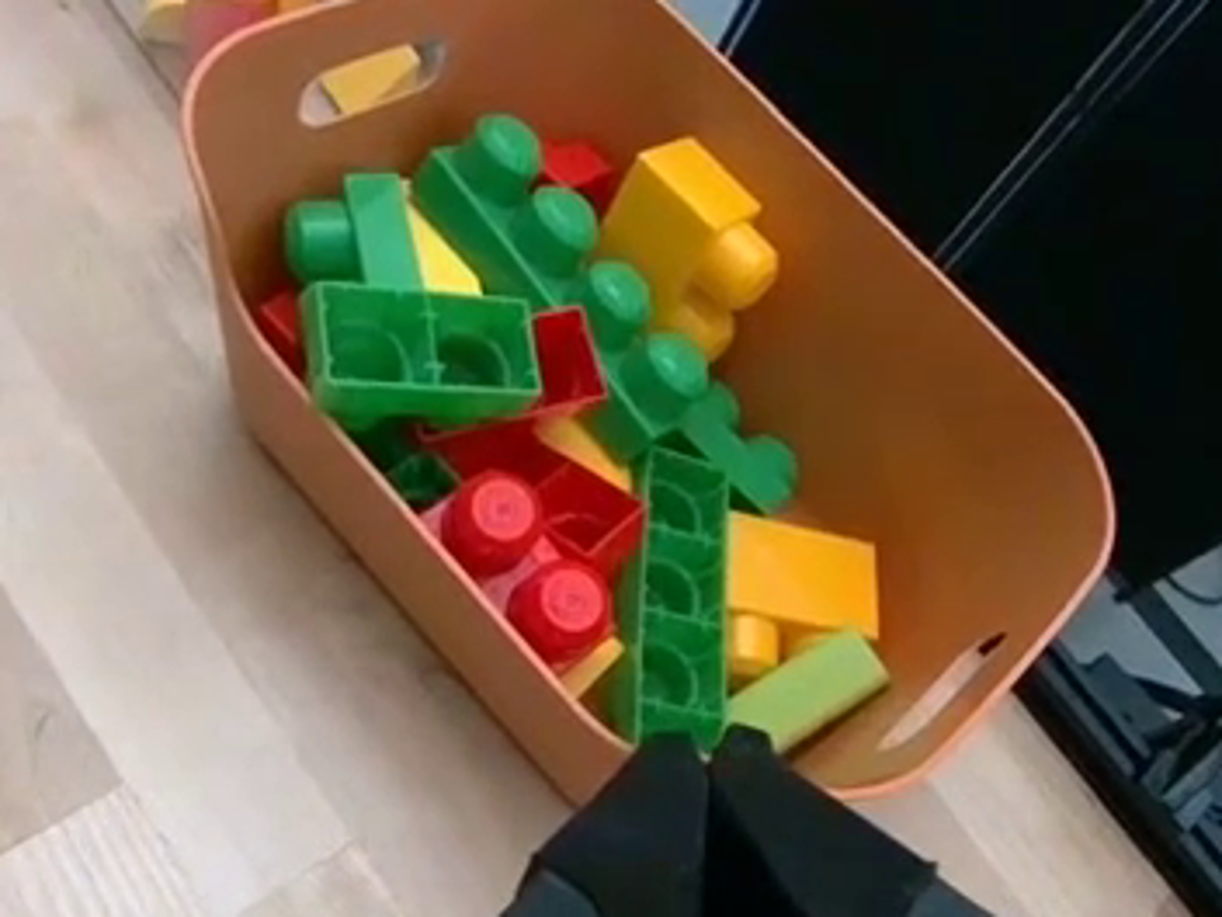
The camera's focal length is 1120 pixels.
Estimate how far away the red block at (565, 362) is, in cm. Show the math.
Actual size ≈ 3.4 cm
Endpoints: (565, 307), (565, 411)
Size in the image = 411 - 307 = 104 px
Depth = focal length * actual size / size in the image = 1120 * 3.4 / 104 = 36.6 cm
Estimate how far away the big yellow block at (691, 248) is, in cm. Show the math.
Actual size ≈ 6.0 cm
Endpoints: (623, 181), (746, 303)
Size in the image = sqrt((746 - 623)^2 + (303 - 181)^2) = 173 px
Depth = focal length * actual size / size in the image = 1120 * 6.0 / 173 = 38.8 cm
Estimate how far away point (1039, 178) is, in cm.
135.3
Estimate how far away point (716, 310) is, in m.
0.404
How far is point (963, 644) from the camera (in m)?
0.367
